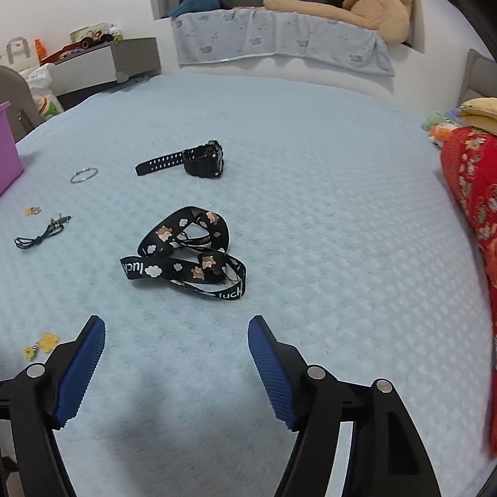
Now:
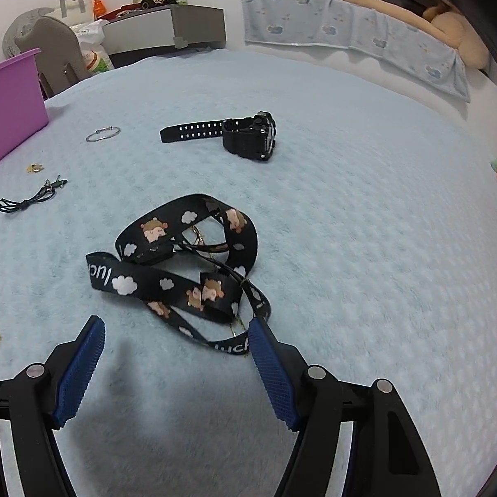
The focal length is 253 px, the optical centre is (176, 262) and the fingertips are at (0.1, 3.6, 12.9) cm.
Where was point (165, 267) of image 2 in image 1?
[175, 257]
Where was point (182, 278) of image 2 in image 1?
[186, 261]
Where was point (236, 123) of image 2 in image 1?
[192, 152]
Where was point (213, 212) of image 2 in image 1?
[197, 217]
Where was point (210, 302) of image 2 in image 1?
[209, 268]
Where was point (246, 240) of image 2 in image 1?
[221, 229]
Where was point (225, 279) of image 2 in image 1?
[214, 254]
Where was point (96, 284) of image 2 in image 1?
[133, 275]
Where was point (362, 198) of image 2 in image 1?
[295, 188]
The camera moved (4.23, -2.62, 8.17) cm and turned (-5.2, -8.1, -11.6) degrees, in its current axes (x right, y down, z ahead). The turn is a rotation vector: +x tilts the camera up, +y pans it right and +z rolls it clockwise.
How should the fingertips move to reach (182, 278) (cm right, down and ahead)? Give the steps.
Match in image 1: (186, 261)
Lens distortion: small
Without the rotation = (186, 261) rotated by (5.2, 8.1, 11.6) degrees = (225, 244)
Disparity in x = 225 - 182 = 43 px
Pixels from centre = 225 - 176 = 49 px
Depth = (focal length · move right - pixels from centre · move ahead) / disparity = (253 · 4.23 - 49 · 8.17) / 43 = (1070.19 - 400.33) / 43 = 669.86 / 43 = 15.6 cm
Right of the camera = (x - centre x) · depth / focal length = (182 - 176) · 15.6 / 253 = 0.4 cm
Down from the camera = (y - centre y) · depth / focal length = (278 - 262) · 15.6 / 253 = 1.0 cm
From the fingertips = (right, down, depth) - fingertips = (0.4, 1.0, 15.6) - (0.1, 3.6, 12.9) = (0.3, -2.6, 2.7) cm
Would closing now pinch that exact spot? no
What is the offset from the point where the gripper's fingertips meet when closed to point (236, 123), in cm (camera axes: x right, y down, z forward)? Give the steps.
Match in image 1: (192, 152)
Lens distortion: too large to triangulate
Depth by eye ≈ 26.4 cm
Right of the camera ≈ 7.2 cm
Down from the camera ≈ -16.5 cm
From the fingertips = (right, down, depth) - fingertips = (7.2, -16.5, 26.4) - (0.1, 3.6, 12.9) = (7.1, -20.1, 13.5) cm
Would closing now pinch that exact spot? no
